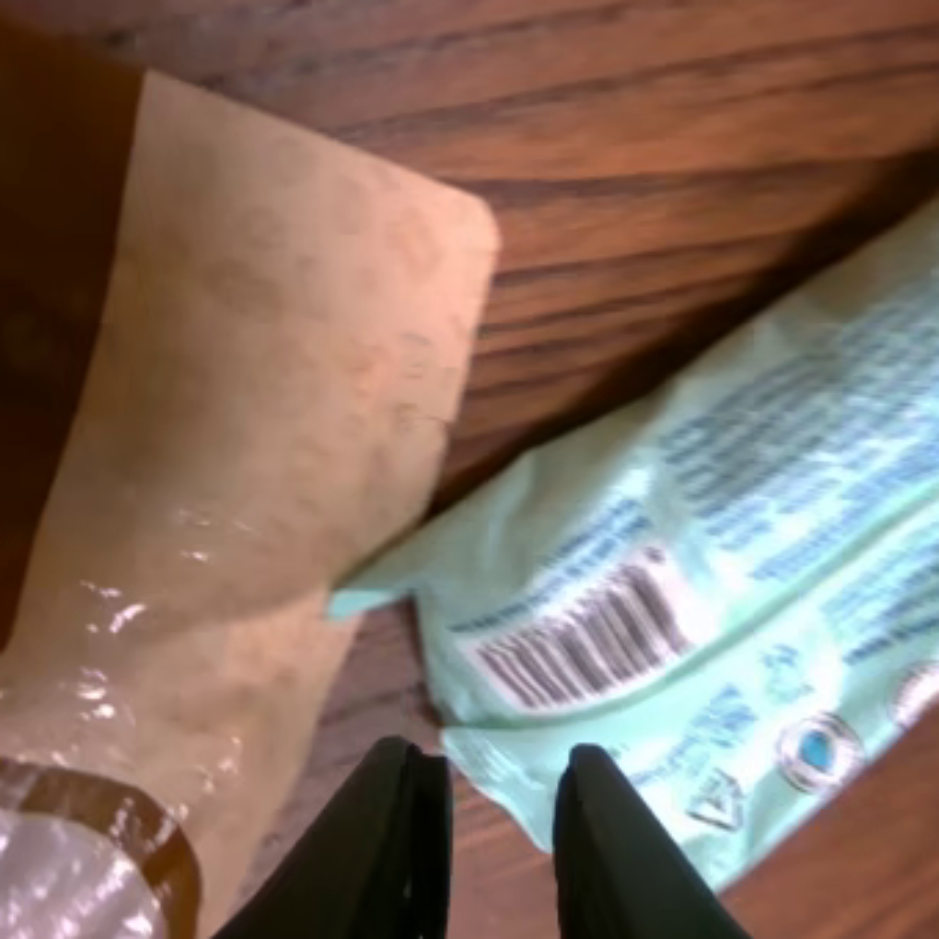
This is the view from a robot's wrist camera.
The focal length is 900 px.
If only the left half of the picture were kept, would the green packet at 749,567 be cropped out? Yes.
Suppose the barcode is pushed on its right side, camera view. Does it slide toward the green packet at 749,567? No.
